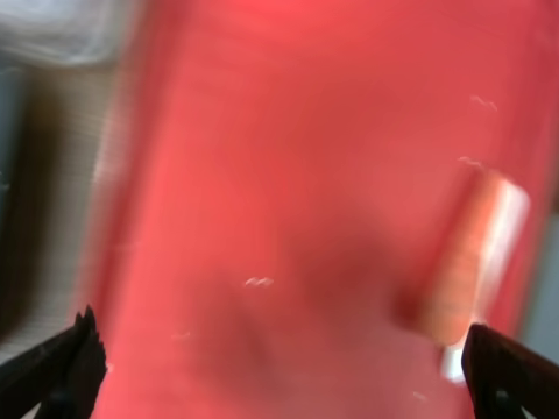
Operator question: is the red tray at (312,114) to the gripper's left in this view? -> no
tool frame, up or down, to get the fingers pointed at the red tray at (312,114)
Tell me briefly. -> It's up in the gripper's frame.
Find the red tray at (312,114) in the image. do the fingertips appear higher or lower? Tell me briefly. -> The fingertips are lower in the image.
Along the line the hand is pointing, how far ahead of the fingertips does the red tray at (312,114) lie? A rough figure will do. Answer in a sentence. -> In the gripper's forward direction, the gap from the tips to the red tray at (312,114) measures 0.17 metres.
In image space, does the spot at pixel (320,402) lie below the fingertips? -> Yes.
